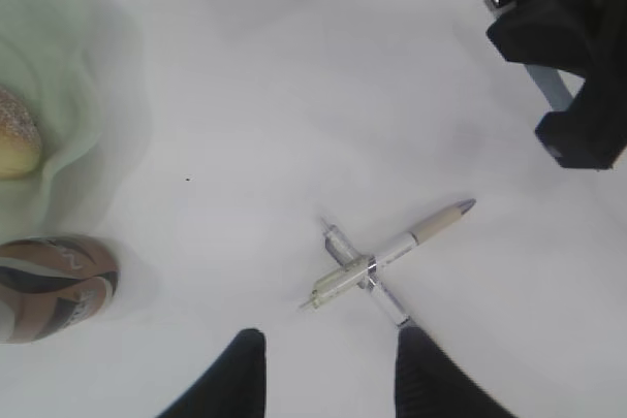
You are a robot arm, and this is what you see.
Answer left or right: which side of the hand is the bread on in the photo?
left

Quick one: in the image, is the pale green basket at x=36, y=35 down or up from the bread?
up

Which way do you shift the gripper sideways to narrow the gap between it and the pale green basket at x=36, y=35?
left

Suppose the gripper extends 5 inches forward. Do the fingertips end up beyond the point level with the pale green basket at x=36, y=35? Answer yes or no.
no

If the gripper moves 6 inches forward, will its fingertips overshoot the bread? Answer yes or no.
no

